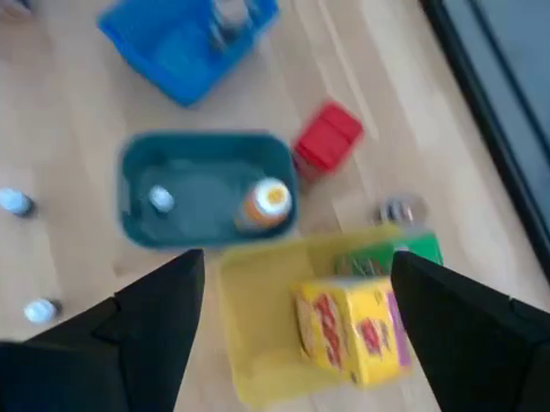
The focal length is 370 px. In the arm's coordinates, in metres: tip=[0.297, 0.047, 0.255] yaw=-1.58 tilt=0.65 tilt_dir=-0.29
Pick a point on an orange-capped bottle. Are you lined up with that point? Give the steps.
Orange-capped bottle: pixel (268, 205)
Going straight down, the gripper lands at: (221, 295)
Error right in the image ~ 0.025 m
Error up in the image ~ 0.065 m
Image right, in the arm's axes = (cos(yaw), sin(yaw)) = (cos(-1.58), sin(-1.58)) = (-0.009, -1.000)
Image up, in the arm's axes = (-sin(yaw), cos(yaw)) = (1.000, -0.009)
Move = error right * image right + error up * image up = 0.025 * (-0.009, -1.000) + 0.065 * (1.000, -0.009) = (0.065, -0.026) m
Goal = tip + move = (0.297, 0.047) + (0.065, -0.026) = (0.362, 0.021) m
Distance to move = sqrt(0.065**2 + (-0.026)**2) = 0.070 m
Lined up (within 0.02 m)? 0.070 >= 0.02, so no
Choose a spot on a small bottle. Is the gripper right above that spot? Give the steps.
Small bottle: pixel (160, 200)
Going straight down, the gripper lands at: (221, 295)
Error right in the image ~ -0.061 m
Error up in the image ~ 0.078 m
Image right, in the arm's axes = (cos(yaw), sin(yaw)) = (cos(-1.58), sin(-1.58)) = (-0.009, -1.000)
Image up, in the arm's axes = (-sin(yaw), cos(yaw)) = (1.000, -0.009)
Move = error right * image right + error up * image up = -0.061 * (-0.009, -1.000) + 0.078 * (1.000, -0.009) = (0.079, 0.060) m
Goal = tip + move = (0.297, 0.047) + (0.079, 0.060) = (0.376, 0.107) m
Distance to move = sqrt(0.079**2 + 0.060**2) = 0.099 m
Lined up (within 0.02 m)? 0.099 >= 0.02, so no
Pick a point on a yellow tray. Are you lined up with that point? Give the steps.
Yellow tray: pixel (259, 332)
Going straight down, the gripper lands at: (221, 295)
Error right in the image ~ 0.037 m
Error up in the image ~ -0.036 m
Image right, in the arm's axes = (cos(yaw), sin(yaw)) = (cos(-1.58), sin(-1.58)) = (-0.009, -1.000)
Image up, in the arm's axes = (-sin(yaw), cos(yaw)) = (1.000, -0.009)
Move = error right * image right + error up * image up = 0.037 * (-0.009, -1.000) + (-0.036) * (1.000, -0.009) = (-0.036, -0.037) m
Goal = tip + move = (0.297, 0.047) + (-0.036, -0.037) = (0.261, 0.010) m
Distance to move = sqrt((-0.036)**2 + (-0.037)**2) = 0.052 m
Lined up (within 0.02 m)? 0.052 >= 0.02, so no
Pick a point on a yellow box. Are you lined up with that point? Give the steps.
Yellow box: pixel (348, 326)
Going straight down, the gripper lands at: (221, 295)
Error right in the image ~ 0.080 m
Error up in the image ~ -0.025 m
Image right, in the arm's axes = (cos(yaw), sin(yaw)) = (cos(-1.58), sin(-1.58)) = (-0.009, -1.000)
Image up, in the arm's axes = (-sin(yaw), cos(yaw)) = (1.000, -0.009)
Move = error right * image right + error up * image up = 0.080 * (-0.009, -1.000) + (-0.025) * (1.000, -0.009) = (-0.026, -0.080) m
Goal = tip + move = (0.297, 0.047) + (-0.026, -0.080) = (0.271, -0.033) m
Distance to move = sqrt((-0.026)**2 + (-0.080)**2) = 0.084 m
Lined up (within 0.02 m)? 0.084 >= 0.02, so no
